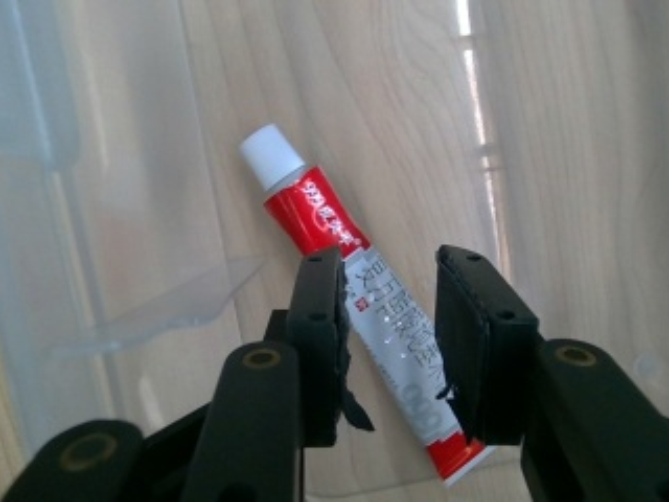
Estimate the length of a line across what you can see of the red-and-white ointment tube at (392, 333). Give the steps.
Actual size ≈ 13.3 cm
Edge pixels: (261, 130), (477, 464)
Size in the image = sqrt((477 - 261)^2 + (464 - 130)^2) = 398 px
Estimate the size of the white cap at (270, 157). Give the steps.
Actual size ≈ 1.6 cm
Edge pixels: (255, 135), (285, 177)
Size in the image = sqrt((285 - 255)^2 + (177 - 135)^2) = 52 px
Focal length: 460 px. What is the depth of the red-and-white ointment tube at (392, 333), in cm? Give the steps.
Distance from the camera = focal length * actual size / size in the image = 460 * 13.3 / 398 = 15.4 cm
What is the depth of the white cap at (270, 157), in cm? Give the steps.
Distance from the camera = focal length * actual size / size in the image = 460 * 1.6 / 52 = 14.2 cm
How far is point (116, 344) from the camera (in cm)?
15.6
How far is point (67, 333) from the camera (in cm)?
15.4
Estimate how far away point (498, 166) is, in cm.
15.9
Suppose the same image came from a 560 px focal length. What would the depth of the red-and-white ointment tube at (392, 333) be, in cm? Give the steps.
Distance from the camera = focal length * actual size / size in the image = 560 * 13.3 / 398 = 18.7 cm
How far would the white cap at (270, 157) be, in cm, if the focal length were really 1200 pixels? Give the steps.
Distance from the camera = focal length * actual size / size in the image = 1200 * 1.6 / 52 = 36.9 cm
